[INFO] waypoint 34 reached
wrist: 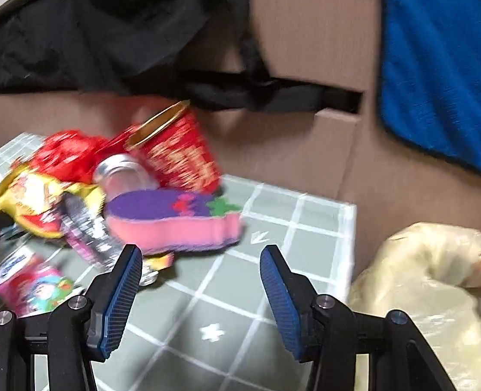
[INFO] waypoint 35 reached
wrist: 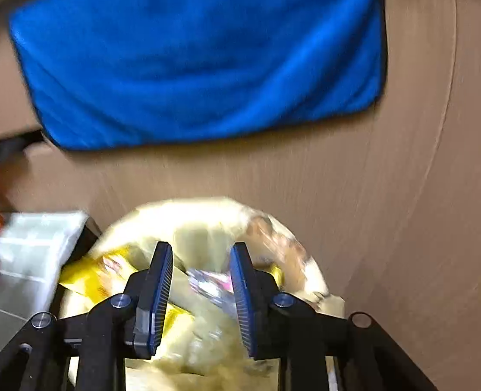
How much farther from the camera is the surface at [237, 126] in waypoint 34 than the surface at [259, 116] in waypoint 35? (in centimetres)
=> 4.6 centimetres
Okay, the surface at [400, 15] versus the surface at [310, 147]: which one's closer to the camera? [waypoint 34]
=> The surface at [400, 15]
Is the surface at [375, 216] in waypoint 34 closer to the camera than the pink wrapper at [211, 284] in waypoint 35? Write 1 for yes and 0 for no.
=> 0
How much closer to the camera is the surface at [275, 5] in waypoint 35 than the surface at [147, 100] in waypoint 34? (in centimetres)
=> 12.1 centimetres
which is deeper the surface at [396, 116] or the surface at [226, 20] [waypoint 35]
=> The surface at [396, 116]
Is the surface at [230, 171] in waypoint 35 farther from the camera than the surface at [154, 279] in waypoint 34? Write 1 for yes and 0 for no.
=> 1
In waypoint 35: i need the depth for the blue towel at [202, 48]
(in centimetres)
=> Approx. 19.2 centimetres
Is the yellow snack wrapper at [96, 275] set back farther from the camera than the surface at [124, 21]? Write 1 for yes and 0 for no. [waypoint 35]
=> 1
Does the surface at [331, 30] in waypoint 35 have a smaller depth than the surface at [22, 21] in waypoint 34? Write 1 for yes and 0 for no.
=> 1
